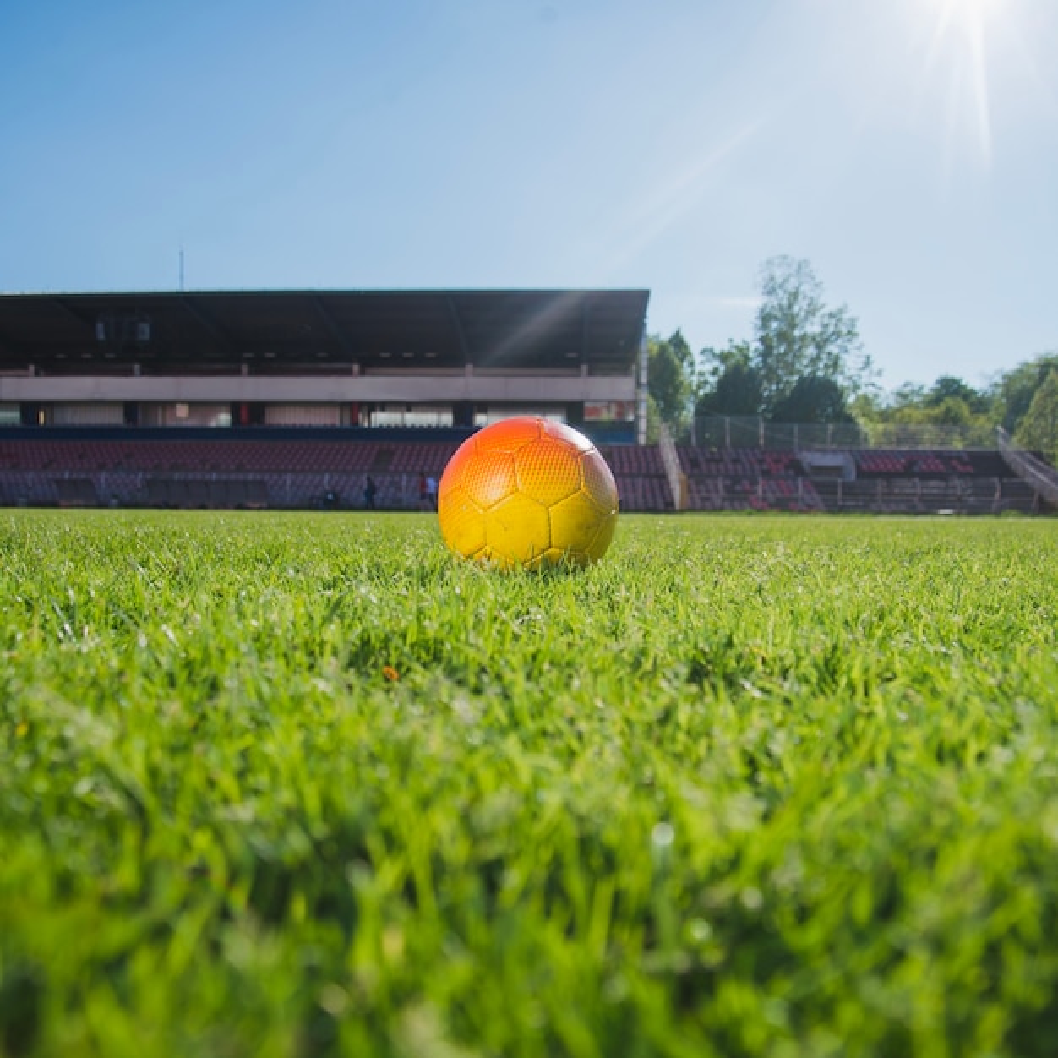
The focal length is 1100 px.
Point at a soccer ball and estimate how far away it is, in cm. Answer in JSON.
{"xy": [528, 496], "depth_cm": 135.5}
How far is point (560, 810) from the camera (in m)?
1.029
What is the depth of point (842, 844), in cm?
102.5
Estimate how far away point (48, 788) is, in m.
1.043
